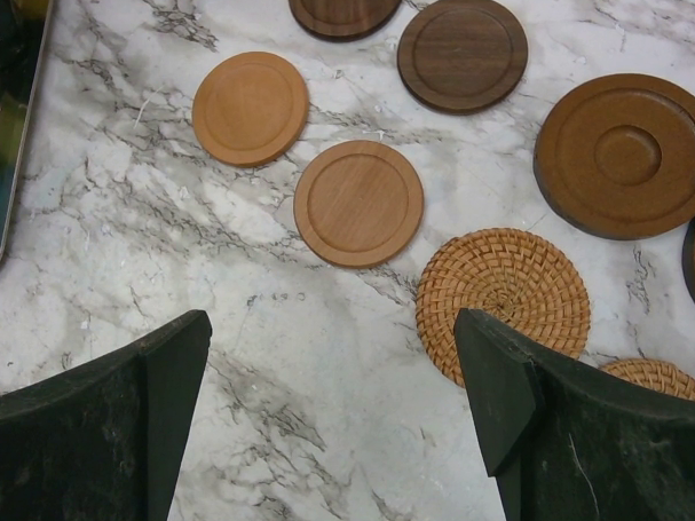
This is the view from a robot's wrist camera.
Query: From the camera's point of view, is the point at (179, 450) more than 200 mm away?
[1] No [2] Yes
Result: 1
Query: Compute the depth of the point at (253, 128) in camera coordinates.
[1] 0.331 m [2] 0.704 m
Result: 1
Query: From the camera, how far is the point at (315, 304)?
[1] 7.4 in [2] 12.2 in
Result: 2
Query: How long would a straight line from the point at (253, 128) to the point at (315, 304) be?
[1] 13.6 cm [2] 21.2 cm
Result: 1
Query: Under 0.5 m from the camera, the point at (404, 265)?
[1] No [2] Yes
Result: 2
